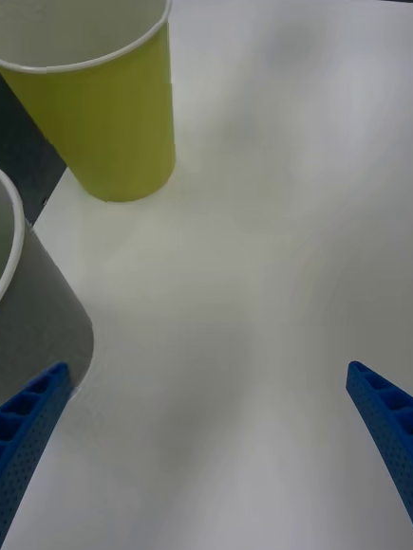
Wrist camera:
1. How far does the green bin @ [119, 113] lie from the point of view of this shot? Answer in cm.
40.2
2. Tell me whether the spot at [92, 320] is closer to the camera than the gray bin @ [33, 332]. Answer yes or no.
No
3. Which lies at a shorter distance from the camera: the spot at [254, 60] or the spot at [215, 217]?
spot at [215, 217]
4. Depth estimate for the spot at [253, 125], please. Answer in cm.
60.5
